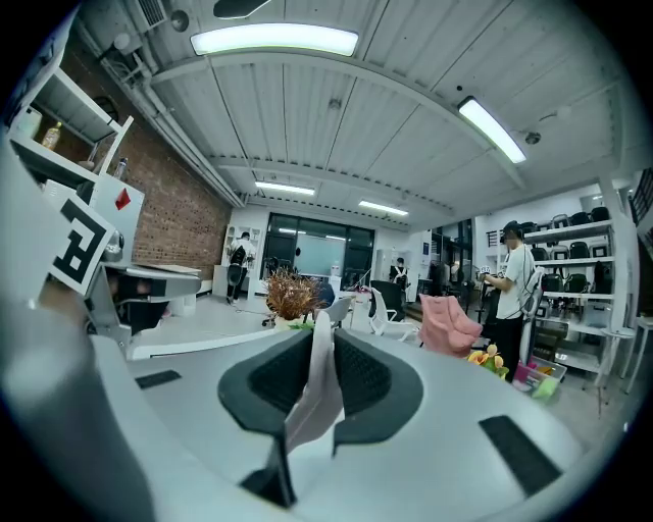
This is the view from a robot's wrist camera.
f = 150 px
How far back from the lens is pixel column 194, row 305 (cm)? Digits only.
203
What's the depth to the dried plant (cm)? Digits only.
51
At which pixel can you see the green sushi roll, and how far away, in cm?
no green sushi roll visible
